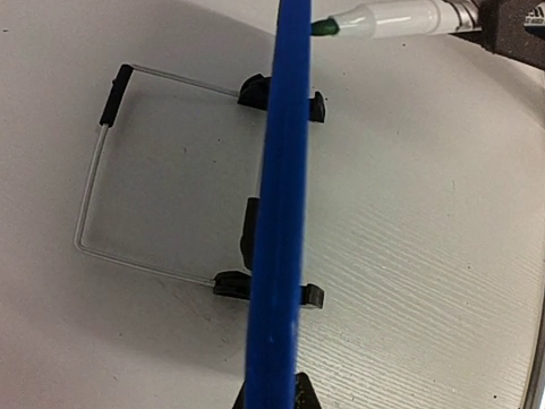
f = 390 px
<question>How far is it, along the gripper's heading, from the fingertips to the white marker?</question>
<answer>2.9 centimeters</answer>
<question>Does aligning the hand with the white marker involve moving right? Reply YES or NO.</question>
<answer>YES</answer>
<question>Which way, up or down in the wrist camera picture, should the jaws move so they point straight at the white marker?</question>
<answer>up</answer>
